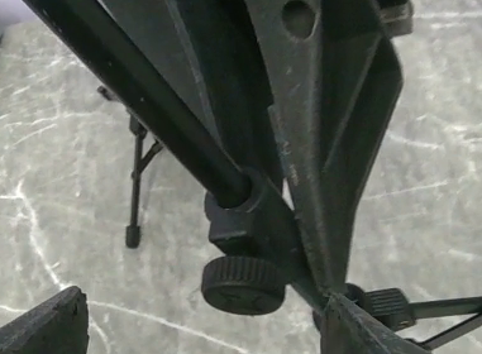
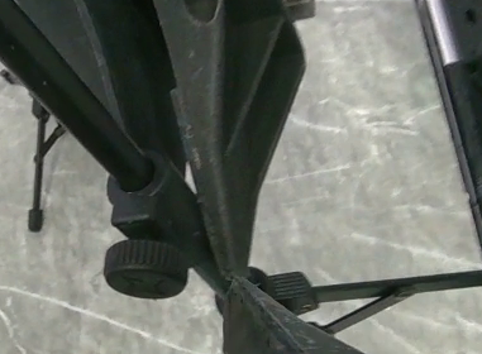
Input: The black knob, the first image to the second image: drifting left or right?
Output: Left.
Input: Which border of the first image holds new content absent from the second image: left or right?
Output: Left.
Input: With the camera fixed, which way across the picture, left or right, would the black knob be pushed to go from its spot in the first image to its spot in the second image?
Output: Left.
